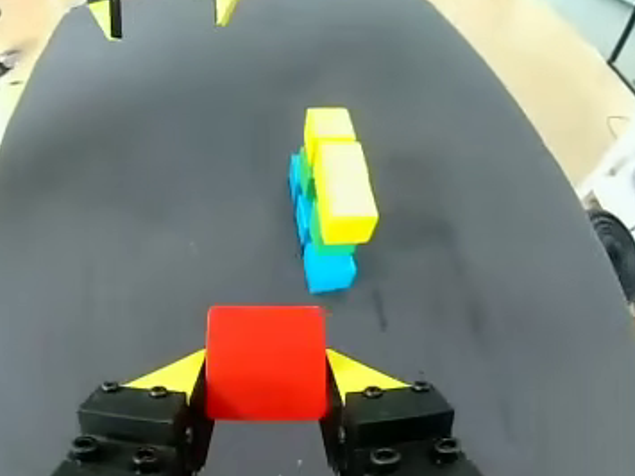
> Say which is more distant from the camera: the spot at column 519, row 399 or the spot at column 444, row 77.
The spot at column 444, row 77.
> How much farther into the scene does the spot at column 555, row 43 lie than the spot at column 20, row 204 in cm?
203.2 cm.
> Can you tell me which is farther away, the spot at column 245, row 326 or the spot at column 43, row 358?
The spot at column 43, row 358.
> What depth would a depth sensor at the camera report for the spot at column 34, row 367 in cm?
22.4 cm.
> Q: distance between the spot at column 519, row 399 and the spot at column 245, row 326 in cm?
27.2 cm.
